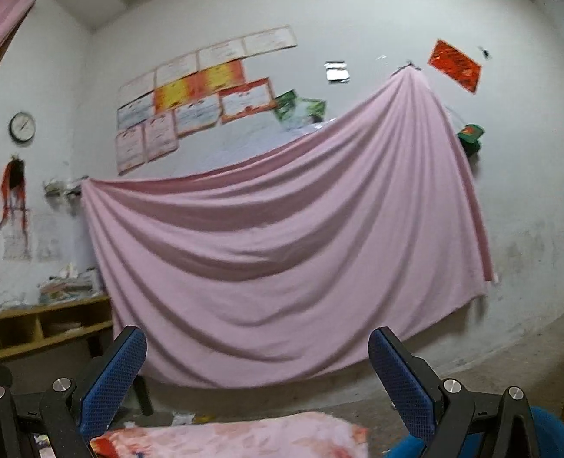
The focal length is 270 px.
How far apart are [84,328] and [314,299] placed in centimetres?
102.0

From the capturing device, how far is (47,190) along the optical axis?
3.471 ft

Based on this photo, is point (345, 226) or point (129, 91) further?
point (129, 91)

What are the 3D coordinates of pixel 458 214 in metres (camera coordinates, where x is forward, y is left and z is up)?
(0.958, -0.755, 0.076)

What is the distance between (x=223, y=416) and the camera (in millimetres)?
1050

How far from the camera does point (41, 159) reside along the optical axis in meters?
1.047

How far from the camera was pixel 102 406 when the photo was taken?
5.5cm

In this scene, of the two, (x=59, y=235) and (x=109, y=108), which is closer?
(x=59, y=235)

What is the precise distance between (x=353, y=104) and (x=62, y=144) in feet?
5.695

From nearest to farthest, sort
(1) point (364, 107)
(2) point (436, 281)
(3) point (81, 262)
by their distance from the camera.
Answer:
1. (2) point (436, 281)
2. (1) point (364, 107)
3. (3) point (81, 262)

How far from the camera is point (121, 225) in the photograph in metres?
1.132

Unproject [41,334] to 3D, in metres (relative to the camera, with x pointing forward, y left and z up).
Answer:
(0.619, 0.869, -0.369)

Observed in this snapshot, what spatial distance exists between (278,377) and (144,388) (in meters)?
0.769

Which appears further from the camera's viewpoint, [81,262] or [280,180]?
[81,262]

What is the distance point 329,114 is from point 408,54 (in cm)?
67.8

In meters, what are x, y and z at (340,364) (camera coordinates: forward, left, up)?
(0.953, -0.246, -0.535)

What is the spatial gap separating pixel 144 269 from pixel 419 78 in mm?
1621

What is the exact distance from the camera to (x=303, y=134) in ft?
3.779

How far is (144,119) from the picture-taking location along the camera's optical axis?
127.7 centimetres

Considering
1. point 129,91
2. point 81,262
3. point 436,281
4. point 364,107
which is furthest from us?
point 129,91

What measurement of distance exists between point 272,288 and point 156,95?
1.246 meters

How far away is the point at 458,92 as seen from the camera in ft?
3.551

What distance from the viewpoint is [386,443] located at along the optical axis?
669 millimetres
